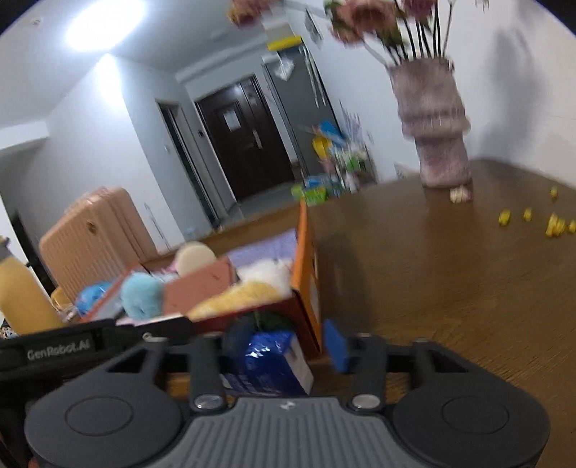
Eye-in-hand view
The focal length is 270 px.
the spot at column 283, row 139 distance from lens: 4.50 meters.
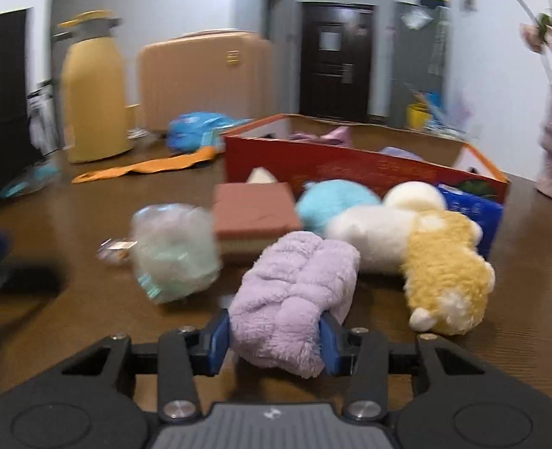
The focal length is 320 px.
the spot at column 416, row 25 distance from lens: 2.35 meters.
